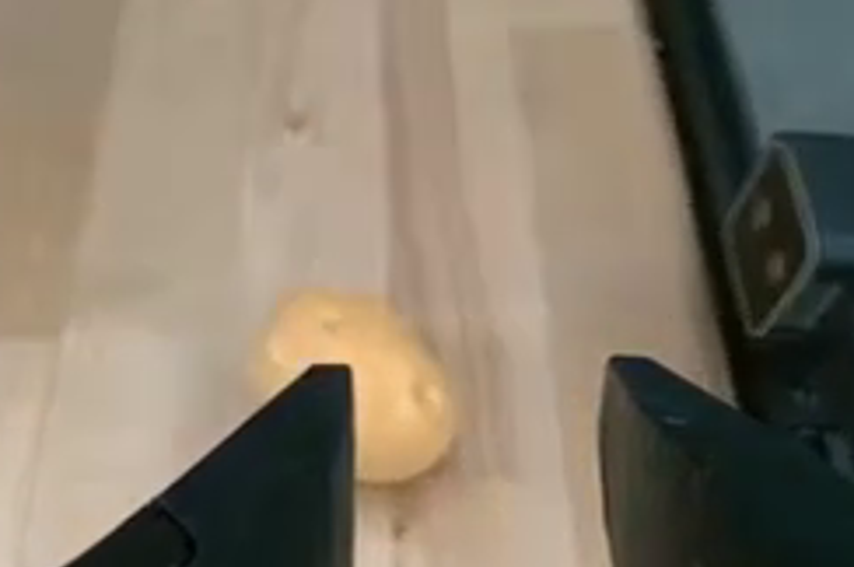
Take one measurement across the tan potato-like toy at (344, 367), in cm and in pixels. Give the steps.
Real span ≈ 5.6 cm
Edge pixels: (278, 308), (443, 455)
Span in the image = √((443 - 278)² + (455 - 308)²) = 221 px
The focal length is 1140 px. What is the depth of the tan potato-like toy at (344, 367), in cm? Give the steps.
Distance from the camera = focal length · real span / span in the image = 1140 · 5.6 / 221 = 28.9 cm
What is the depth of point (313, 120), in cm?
38.5
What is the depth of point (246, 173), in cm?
36.9
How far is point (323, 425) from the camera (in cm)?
9.1
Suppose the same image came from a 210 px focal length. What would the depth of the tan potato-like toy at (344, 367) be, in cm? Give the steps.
Distance from the camera = focal length · real span / span in the image = 210 · 5.6 / 221 = 5.3 cm
